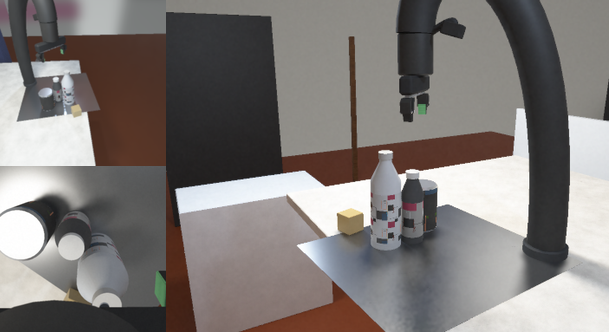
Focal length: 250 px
**Question:** camera distance: the surface at 81,194 less than the bottle at 73,233?
**Answer:** no

**Question:** Depth estimate for the surface at 2,219, please. A rough figure will do.
**Answer:** 32 centimeters

**Question:** Compared with the surface at 73,180, is the can at 24,230 closer to the camera?
**Answer:** yes

**Question:** With the surface at 17,208 as zero, what's the depth of the surface at 135,201? A rough figure will do.
**Answer:** 10 centimeters

